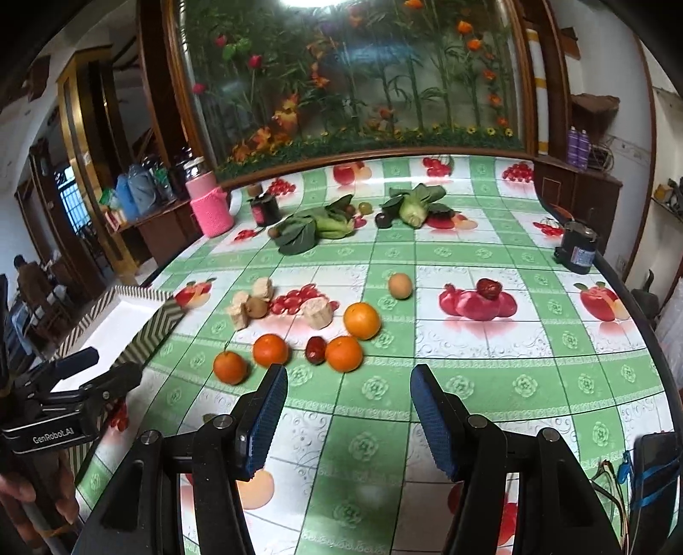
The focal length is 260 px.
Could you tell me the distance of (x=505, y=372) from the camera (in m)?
0.18

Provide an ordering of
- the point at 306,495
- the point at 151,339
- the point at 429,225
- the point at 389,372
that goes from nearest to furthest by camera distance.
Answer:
the point at 306,495 < the point at 389,372 < the point at 151,339 < the point at 429,225

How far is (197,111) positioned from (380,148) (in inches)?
42.23

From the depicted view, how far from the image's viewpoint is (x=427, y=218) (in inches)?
16.39

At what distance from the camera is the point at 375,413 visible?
18.5 centimetres

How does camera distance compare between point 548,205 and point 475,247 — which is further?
point 548,205

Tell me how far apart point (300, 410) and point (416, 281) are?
18.9cm

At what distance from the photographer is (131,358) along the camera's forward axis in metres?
0.23

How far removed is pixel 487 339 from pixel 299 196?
535 millimetres

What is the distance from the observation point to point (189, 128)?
1.05 metres

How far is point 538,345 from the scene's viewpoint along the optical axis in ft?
0.64

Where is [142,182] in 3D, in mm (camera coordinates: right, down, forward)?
(-1223, -739, 1126)

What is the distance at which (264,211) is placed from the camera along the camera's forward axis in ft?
1.62

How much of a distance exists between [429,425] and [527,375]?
15.7 centimetres

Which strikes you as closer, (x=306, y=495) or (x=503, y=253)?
(x=306, y=495)

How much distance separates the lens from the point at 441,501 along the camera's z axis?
123mm

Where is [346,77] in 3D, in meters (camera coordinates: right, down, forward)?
(0.014, -1.092, 0.918)

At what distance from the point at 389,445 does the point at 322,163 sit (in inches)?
48.45

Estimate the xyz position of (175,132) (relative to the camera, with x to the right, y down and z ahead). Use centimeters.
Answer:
(-106.8, -109.1, 114.8)

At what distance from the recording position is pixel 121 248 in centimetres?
155.8

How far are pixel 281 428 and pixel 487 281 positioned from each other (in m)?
0.24

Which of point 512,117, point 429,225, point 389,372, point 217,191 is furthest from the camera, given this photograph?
point 512,117

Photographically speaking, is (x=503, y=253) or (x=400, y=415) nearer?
(x=400, y=415)
